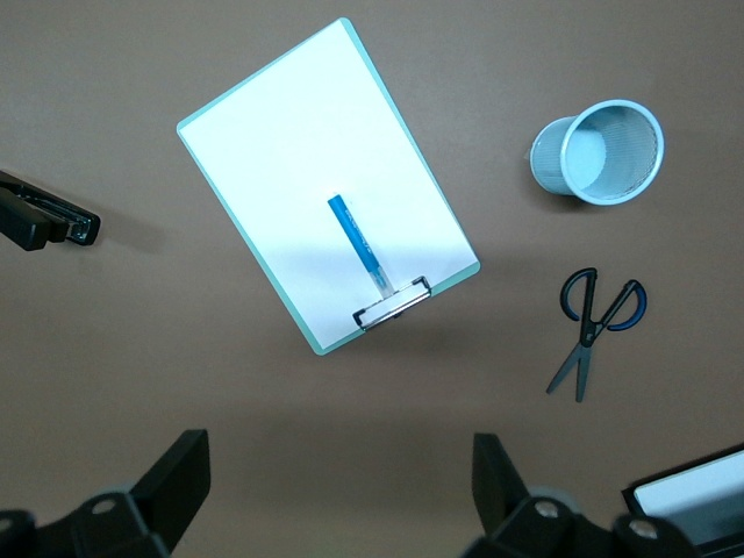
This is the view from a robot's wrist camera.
Q: If the end effector wanted to touch the clipboard at (x=310, y=130), how should it shift along each of its own axes?
A: Left: 56 mm, up: 185 mm, forward: 351 mm.
Q: What side-to-side motion aligns the claw with the blue marker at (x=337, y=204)?
A: Left: 27 mm.
Q: From the gripper's perspective, how far above or below its aim is the blue marker?
A: Up: 105 mm.
